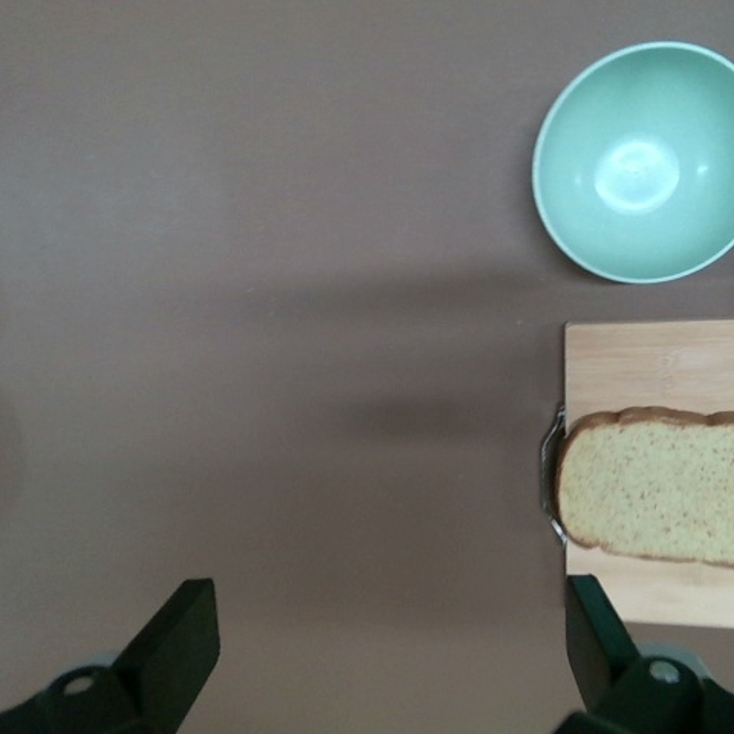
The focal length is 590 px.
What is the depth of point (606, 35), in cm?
37.3
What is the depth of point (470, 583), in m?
0.490
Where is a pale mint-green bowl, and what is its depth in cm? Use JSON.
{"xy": [653, 156], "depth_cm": 37.7}
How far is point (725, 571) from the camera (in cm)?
43.7
